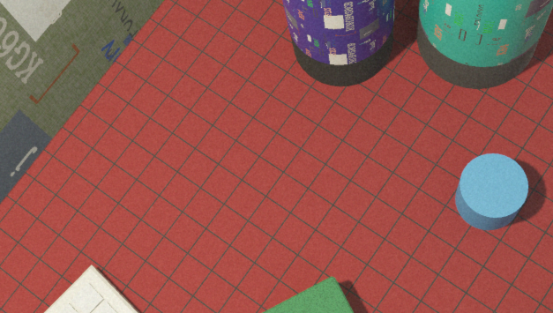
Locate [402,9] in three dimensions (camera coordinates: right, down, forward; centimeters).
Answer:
(9.6, -11.2, 64.4)

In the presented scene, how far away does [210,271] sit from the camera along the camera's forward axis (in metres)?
0.60

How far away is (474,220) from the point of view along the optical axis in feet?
1.88

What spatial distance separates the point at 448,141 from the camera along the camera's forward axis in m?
0.61

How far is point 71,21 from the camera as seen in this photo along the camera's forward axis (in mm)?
818

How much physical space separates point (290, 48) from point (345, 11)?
13.1 cm

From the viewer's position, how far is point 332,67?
59.8 cm

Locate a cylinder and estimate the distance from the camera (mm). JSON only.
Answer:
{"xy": [491, 191], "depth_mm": 555}

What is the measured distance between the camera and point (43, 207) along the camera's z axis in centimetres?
62.8

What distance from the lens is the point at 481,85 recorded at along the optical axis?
0.61m

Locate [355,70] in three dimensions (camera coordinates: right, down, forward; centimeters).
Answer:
(5.7, -6.1, 60.5)

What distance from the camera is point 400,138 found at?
2.008 feet

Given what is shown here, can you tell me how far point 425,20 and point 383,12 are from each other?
0.04 m
